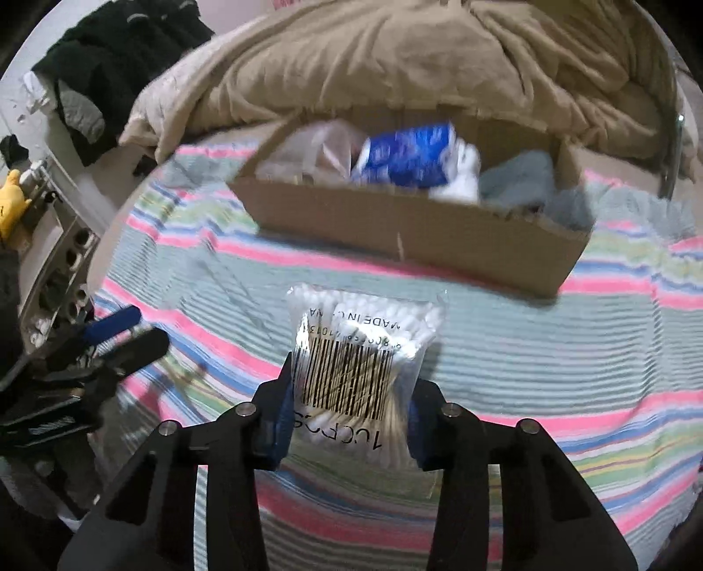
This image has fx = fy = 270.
**Question:** What's the distance from my viewpoint to the spot at (312,195)?
(A) 16.7 cm (B) 7.7 cm (C) 11.3 cm
**Answer:** A

**Question:** Depth-wise, which is further back, the spot at (179,85) or the spot at (208,210)?
(A) the spot at (179,85) (B) the spot at (208,210)
**Answer:** A

**Question:** Depth comparison between the spot at (363,59) and the spot at (562,291): which is farther?
(A) the spot at (562,291) (B) the spot at (363,59)
**Answer:** B

**Question:** How far into the scene is the spot at (470,99), counting from the camera?
(A) 93.8 cm (B) 30.0 cm (C) 53.0 cm
**Answer:** B

